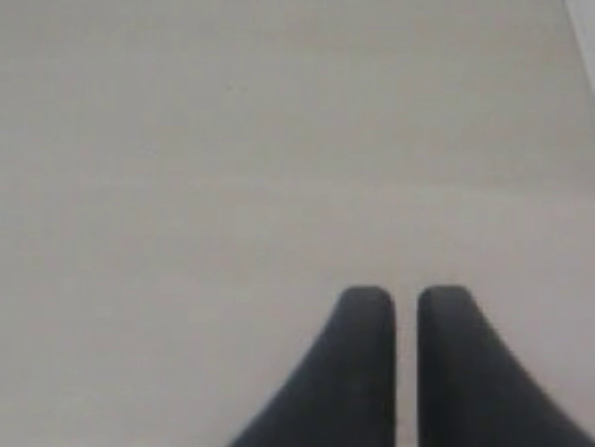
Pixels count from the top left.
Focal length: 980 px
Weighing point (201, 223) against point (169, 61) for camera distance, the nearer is point (201, 223).
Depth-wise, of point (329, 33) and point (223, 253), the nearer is point (223, 253).
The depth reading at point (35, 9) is 66.8 cm.
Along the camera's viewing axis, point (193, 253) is 44.8 cm out.
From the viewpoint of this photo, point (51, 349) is 40.5 cm away.
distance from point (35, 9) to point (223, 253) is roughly 30.5 cm
